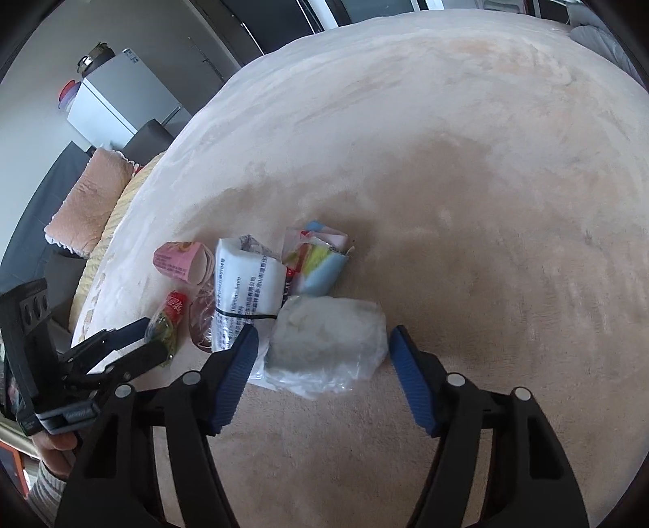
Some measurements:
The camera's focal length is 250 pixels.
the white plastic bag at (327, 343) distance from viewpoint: 3.9 inches.
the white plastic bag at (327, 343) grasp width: 2.0 inches.
